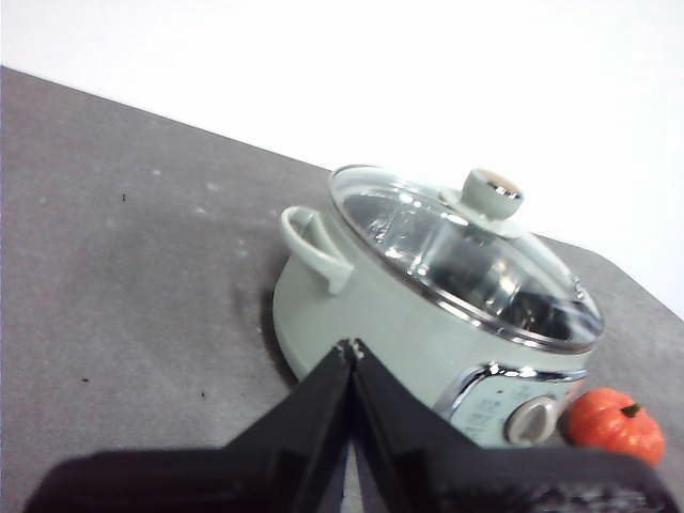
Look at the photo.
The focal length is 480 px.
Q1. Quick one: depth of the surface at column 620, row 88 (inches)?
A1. 37

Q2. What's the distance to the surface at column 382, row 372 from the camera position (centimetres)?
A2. 11

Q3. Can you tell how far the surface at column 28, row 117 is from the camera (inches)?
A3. 22

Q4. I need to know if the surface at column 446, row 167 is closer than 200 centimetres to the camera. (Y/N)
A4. Y

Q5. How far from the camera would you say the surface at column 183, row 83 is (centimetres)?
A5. 74

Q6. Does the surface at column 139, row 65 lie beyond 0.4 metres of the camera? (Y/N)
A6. Y

